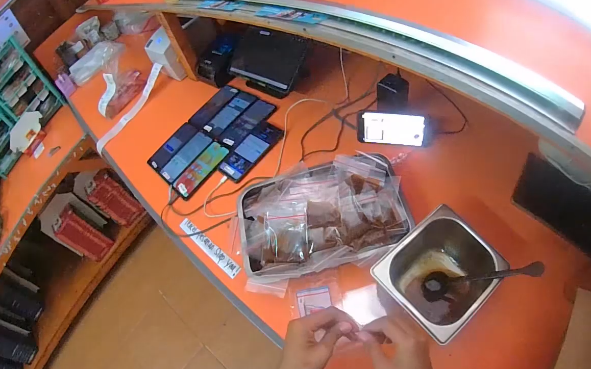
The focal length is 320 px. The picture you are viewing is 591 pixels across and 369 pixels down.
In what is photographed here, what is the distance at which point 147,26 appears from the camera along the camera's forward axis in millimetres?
1302

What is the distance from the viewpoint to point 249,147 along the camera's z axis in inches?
29.43

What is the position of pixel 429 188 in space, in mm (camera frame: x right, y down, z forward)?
(261, 4, 574)

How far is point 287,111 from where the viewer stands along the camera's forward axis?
2.538 feet

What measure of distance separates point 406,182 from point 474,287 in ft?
0.787

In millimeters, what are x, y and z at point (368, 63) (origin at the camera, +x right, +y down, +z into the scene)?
(190, -327, 782)

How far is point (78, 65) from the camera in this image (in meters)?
1.364

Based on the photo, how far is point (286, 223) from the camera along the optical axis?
0.542 m

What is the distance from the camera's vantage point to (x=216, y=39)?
885 mm

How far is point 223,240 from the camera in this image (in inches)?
25.00

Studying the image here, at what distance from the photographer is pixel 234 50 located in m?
0.874

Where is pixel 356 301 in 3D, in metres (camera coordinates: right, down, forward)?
(0.103, 0.199, 0.500)

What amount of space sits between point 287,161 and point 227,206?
16.5 cm

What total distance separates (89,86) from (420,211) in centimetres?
156.1

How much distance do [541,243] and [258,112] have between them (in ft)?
2.383

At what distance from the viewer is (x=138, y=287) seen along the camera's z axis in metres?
1.566

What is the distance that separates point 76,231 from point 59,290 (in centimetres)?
46.4

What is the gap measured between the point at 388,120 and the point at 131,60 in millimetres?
1433
